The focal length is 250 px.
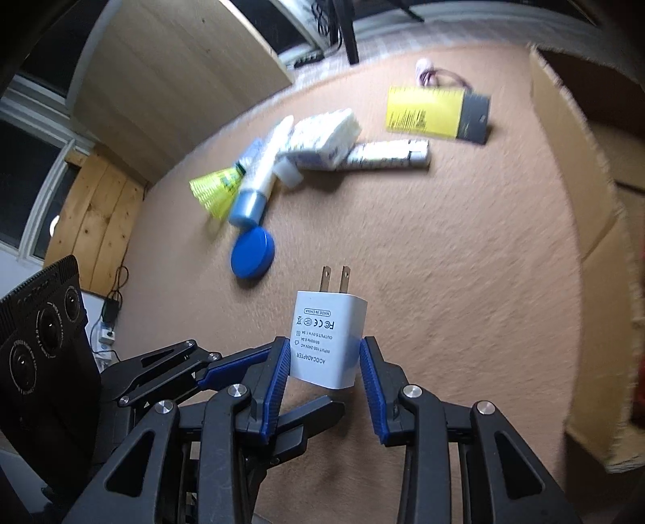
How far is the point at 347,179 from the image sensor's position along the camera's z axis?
0.656 ft

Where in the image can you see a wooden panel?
(177, 77)

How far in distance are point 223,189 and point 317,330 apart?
21.6 cm

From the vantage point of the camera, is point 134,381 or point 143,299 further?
point 143,299

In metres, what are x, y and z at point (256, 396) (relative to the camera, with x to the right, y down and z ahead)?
(-0.023, 0.040, 0.076)

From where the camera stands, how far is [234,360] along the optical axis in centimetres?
12.3

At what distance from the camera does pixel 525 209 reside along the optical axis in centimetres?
11.8

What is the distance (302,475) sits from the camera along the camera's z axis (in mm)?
149

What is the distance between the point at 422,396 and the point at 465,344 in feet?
0.23

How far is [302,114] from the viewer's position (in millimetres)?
267

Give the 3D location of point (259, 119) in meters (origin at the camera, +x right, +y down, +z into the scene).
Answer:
(-0.102, -0.256, 0.328)

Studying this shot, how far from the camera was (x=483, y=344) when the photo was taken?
4.63 inches

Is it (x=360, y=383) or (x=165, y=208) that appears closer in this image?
(x=360, y=383)

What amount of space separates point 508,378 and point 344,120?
0.22m

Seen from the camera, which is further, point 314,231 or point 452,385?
point 314,231

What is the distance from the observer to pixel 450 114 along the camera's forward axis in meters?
0.15

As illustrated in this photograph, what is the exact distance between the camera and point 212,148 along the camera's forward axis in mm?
399

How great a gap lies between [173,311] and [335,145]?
29.5 centimetres
